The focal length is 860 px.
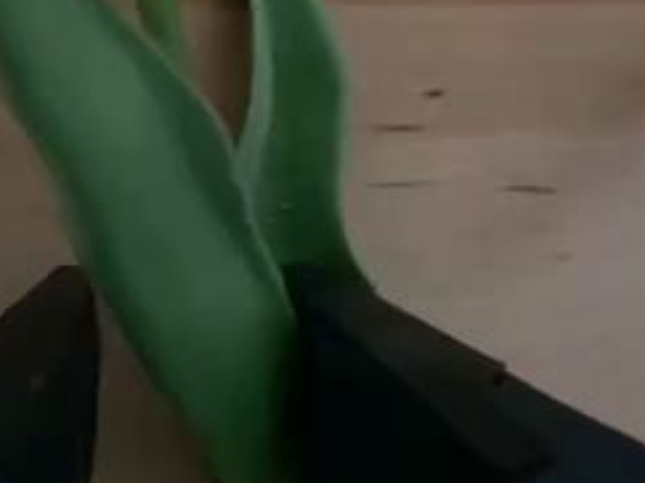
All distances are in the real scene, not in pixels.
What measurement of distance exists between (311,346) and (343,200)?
0.031 meters

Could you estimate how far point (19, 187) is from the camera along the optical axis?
104 millimetres

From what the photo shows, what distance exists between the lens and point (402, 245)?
125 mm

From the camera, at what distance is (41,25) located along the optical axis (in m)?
0.099

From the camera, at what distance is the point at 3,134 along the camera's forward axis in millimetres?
104

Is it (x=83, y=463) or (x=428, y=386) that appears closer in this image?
(x=428, y=386)

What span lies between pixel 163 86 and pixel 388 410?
0.047m

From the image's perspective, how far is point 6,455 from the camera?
0.059 meters

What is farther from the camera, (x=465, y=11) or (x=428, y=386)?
(x=465, y=11)

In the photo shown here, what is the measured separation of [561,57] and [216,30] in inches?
2.07

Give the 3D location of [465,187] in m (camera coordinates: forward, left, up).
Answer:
(0.129, -0.019, 0.008)

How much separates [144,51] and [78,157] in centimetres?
1.6

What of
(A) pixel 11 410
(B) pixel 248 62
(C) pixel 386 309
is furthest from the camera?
(B) pixel 248 62

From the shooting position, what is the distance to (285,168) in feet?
0.379

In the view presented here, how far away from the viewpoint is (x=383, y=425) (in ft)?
0.266

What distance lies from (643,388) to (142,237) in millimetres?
78

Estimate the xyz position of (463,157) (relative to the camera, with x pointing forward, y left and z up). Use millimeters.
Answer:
(129, -19, 12)

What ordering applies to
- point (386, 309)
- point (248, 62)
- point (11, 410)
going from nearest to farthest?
point (11, 410), point (386, 309), point (248, 62)

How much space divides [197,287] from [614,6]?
0.264ft

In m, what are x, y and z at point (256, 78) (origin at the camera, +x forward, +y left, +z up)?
(0.113, 0.009, 0.021)

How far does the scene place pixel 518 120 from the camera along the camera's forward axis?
0.132 metres

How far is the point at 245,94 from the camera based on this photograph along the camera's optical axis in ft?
0.383

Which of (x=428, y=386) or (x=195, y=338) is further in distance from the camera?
(x=195, y=338)
